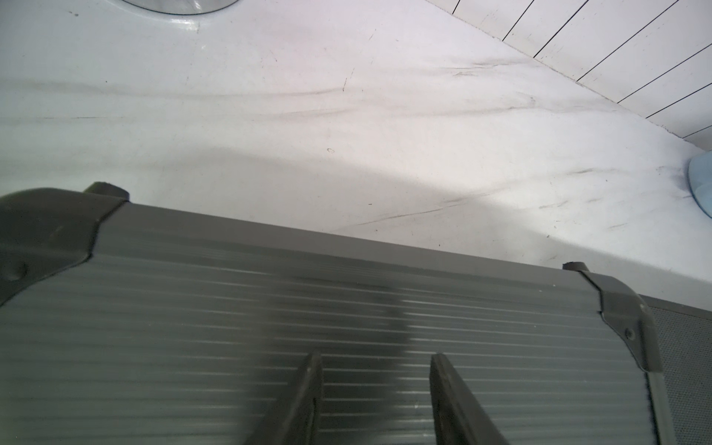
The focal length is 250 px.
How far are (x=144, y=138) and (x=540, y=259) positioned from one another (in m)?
0.370

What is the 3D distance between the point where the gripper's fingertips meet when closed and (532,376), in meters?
0.111

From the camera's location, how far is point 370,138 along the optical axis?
23.8 centimetres

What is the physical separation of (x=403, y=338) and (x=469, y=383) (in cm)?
4.3

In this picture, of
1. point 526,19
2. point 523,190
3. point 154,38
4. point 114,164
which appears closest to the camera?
point 114,164

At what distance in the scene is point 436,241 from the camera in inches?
9.17

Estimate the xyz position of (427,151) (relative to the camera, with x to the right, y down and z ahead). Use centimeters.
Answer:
(6.8, -6.8, 25.1)

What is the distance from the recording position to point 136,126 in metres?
0.188

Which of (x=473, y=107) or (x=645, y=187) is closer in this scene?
(x=473, y=107)

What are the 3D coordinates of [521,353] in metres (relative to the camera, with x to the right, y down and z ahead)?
(0.093, 0.070, 0.143)

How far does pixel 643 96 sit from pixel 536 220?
0.956ft

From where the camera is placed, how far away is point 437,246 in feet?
0.760

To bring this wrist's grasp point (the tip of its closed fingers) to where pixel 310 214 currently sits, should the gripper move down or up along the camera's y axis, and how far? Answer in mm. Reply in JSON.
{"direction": "up", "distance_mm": 57}

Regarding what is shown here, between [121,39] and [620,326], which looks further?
[121,39]

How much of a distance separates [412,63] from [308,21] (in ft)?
0.378

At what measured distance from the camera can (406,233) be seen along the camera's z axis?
22.7 cm

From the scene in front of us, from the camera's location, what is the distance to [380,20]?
0.898 feet

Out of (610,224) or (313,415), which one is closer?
(313,415)

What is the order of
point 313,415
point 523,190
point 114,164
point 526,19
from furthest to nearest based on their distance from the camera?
point 526,19 > point 523,190 > point 114,164 > point 313,415

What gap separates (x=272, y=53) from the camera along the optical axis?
23.1cm

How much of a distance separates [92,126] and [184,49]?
9.0 centimetres

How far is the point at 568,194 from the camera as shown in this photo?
29.0 cm

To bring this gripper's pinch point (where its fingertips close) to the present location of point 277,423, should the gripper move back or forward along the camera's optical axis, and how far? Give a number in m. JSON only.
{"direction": "back", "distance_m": 0.030}

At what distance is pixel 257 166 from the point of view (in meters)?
0.206

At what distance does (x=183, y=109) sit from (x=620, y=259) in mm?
468

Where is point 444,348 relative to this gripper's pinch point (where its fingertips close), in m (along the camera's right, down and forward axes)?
(0.046, 0.013, 0.040)

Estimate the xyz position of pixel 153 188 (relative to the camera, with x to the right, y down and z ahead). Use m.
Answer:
(-0.154, -0.025, 0.184)
